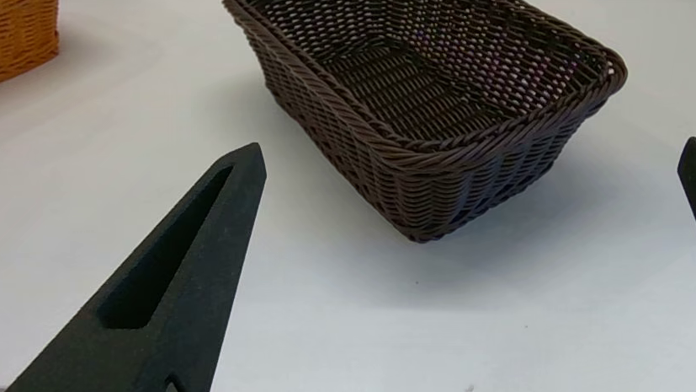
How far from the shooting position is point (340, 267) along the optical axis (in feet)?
1.130

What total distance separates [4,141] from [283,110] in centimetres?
22.4

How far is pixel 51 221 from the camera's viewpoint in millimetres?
402

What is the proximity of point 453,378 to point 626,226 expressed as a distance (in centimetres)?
16.6

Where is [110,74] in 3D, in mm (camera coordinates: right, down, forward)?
(-226, -118, 556)

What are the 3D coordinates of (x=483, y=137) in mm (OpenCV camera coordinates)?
(74, -32, 289)

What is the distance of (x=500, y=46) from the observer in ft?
1.393

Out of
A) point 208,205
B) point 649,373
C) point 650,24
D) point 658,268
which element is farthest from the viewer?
point 650,24

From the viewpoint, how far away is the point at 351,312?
0.318 metres

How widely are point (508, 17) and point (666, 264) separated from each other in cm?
21.8

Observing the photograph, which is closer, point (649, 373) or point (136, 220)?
point (649, 373)

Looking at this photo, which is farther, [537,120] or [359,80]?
[359,80]

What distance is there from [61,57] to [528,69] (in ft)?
1.537

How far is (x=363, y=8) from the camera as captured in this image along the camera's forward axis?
0.517 metres

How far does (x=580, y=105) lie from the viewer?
12.05 inches

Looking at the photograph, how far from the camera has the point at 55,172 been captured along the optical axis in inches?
17.47

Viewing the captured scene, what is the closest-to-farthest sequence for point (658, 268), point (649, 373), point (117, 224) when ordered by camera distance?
point (649, 373) → point (658, 268) → point (117, 224)

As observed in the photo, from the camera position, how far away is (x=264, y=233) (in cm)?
37.2

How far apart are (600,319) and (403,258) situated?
123mm

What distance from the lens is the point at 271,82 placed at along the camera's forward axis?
0.466 m

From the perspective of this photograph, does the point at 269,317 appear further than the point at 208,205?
Yes

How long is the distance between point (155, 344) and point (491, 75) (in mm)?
407

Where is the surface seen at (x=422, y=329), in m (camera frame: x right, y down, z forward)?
(0.043, 0.075, 0.304)
